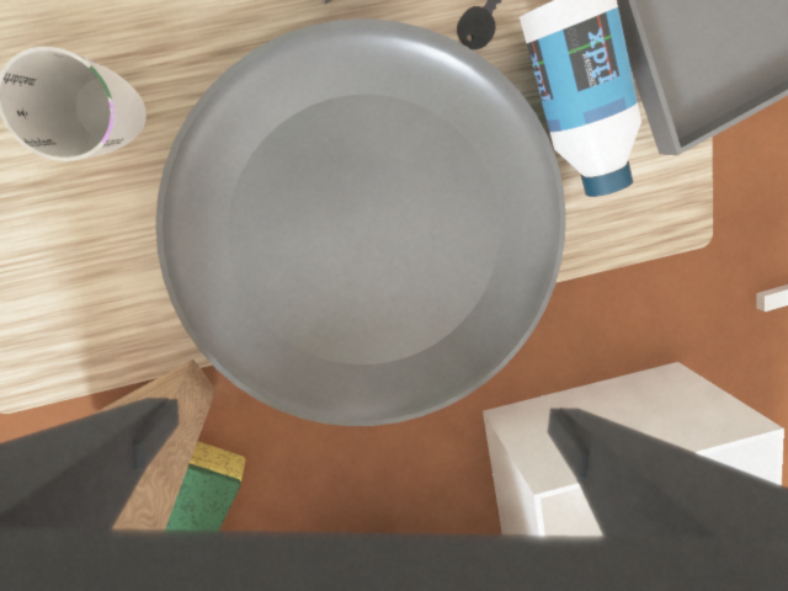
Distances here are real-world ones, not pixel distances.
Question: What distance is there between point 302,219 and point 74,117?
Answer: 6 in

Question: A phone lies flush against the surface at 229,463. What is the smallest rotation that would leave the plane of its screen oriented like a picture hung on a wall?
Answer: 0°

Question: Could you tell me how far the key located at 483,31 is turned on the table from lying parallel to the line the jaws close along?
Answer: 56°

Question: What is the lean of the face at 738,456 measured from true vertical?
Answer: 0°

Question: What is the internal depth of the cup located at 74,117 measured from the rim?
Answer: 3 in

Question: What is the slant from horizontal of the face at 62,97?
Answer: 82°

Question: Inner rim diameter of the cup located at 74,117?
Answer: 2 in

